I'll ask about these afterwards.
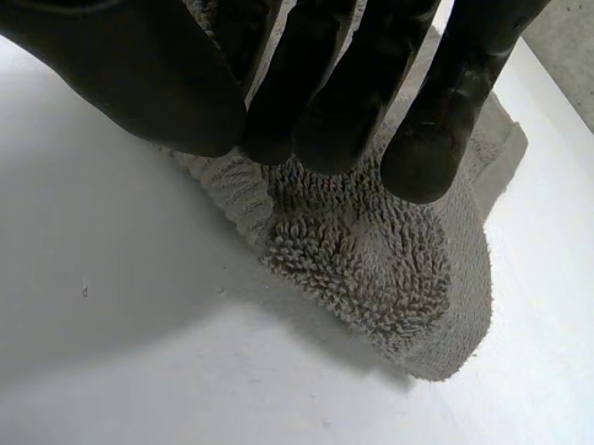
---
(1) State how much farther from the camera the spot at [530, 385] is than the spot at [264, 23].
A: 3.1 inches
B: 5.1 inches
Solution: A
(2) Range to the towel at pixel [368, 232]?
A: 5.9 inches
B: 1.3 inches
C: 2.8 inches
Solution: A
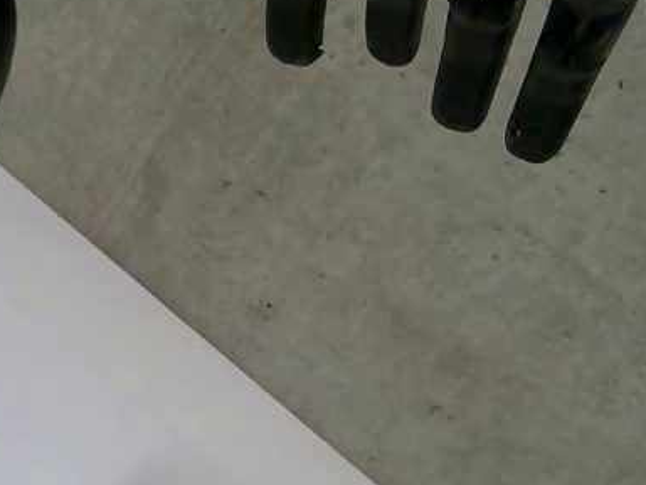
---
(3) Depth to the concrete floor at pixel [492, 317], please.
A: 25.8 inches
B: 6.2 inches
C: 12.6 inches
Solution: A
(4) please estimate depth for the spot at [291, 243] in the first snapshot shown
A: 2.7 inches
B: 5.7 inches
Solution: B
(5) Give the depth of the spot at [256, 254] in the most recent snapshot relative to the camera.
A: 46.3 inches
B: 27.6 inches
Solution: B
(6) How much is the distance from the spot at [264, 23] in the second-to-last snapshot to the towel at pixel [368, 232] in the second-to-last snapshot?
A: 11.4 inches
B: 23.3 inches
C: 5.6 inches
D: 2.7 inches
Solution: D
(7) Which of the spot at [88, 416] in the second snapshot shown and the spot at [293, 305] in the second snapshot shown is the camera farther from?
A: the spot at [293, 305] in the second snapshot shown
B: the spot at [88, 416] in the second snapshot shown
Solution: A
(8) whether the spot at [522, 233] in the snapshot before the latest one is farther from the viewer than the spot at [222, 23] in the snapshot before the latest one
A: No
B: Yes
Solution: B
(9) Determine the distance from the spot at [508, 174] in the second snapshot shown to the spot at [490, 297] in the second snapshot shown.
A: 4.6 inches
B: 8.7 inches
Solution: A
